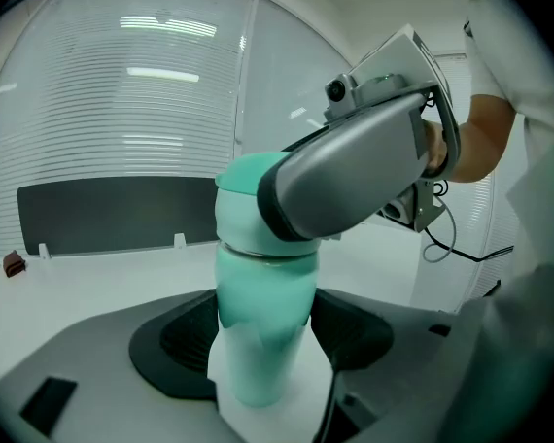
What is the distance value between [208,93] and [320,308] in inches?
28.48

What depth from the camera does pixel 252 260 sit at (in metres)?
0.060

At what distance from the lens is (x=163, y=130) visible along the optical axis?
376 mm

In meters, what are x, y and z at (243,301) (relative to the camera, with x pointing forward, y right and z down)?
(0.065, -0.016, 0.039)

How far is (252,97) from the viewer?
0.544m

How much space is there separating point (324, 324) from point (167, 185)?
536mm

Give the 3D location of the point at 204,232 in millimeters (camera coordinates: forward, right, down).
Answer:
(514, -272, 43)

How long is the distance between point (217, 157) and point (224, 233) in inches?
22.10

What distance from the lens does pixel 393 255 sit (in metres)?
0.520

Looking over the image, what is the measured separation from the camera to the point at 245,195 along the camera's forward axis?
0.189ft

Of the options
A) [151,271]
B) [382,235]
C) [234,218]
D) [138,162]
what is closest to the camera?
[234,218]

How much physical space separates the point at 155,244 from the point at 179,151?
1.119ft

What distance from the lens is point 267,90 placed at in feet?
1.902

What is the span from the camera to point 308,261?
0.066m

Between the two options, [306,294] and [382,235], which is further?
[382,235]

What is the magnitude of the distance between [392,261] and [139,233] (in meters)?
0.894

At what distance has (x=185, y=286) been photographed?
10.92 inches

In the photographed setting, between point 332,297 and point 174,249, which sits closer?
point 332,297

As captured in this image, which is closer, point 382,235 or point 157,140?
point 157,140

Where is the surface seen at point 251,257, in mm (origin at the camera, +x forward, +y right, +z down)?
(61, -11, 16)

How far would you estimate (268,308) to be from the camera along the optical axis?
0.210ft

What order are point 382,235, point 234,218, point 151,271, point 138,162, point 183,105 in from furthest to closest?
point 382,235 > point 183,105 > point 138,162 > point 151,271 > point 234,218

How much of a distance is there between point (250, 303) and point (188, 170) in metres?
0.551
